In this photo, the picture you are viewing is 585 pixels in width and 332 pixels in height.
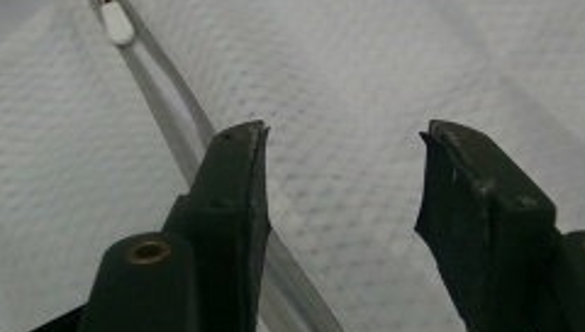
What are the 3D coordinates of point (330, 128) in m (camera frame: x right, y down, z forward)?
(0.014, -0.014, 0.190)

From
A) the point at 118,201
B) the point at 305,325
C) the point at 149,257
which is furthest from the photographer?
the point at 118,201

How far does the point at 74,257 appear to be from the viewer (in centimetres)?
18.8

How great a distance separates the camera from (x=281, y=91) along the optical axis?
197 mm

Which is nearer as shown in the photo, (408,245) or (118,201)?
(408,245)

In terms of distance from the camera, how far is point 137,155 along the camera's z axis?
0.200 metres

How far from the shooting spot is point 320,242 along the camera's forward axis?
0.559 feet

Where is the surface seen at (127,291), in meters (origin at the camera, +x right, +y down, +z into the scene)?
(-0.020, 0.015, 0.065)

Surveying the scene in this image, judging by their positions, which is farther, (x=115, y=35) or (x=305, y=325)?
(x=115, y=35)

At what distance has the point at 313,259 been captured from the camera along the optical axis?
169mm

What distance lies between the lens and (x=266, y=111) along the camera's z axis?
192 mm

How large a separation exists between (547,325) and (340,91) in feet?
0.460

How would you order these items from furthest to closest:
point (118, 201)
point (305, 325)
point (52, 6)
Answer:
point (52, 6) > point (118, 201) > point (305, 325)

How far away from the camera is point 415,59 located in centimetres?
19.8

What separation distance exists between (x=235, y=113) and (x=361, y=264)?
0.233 feet

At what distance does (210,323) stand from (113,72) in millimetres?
165

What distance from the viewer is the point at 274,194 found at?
0.179 metres

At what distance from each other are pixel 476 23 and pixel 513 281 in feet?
0.500

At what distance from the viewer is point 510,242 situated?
70 mm

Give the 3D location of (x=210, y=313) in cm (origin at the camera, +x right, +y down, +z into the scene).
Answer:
(-1.2, 2.1, 7.7)

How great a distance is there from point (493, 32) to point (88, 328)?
0.599ft

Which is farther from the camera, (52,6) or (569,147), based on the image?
(52,6)
